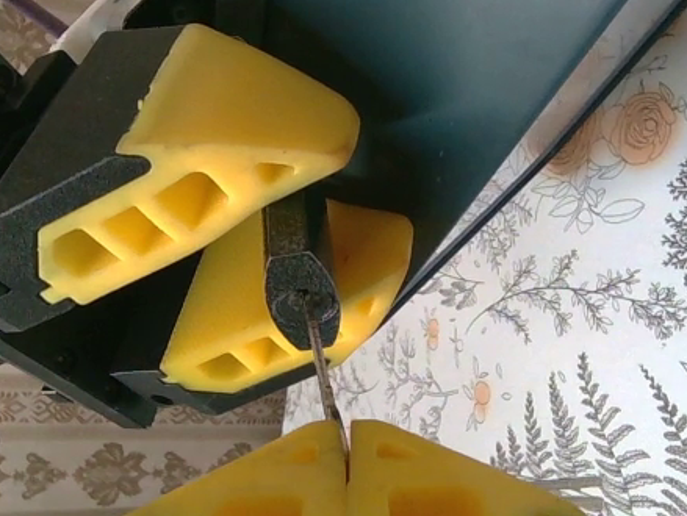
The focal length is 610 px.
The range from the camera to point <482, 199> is 31 centimetres.
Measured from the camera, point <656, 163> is 21 centimetres away.
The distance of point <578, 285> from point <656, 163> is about 6 centimetres.
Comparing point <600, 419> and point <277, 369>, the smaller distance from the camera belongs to point <277, 369>.
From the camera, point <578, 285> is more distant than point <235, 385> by 10 centimetres.
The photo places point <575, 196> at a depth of 25 centimetres.
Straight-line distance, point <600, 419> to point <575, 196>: 9 centimetres.
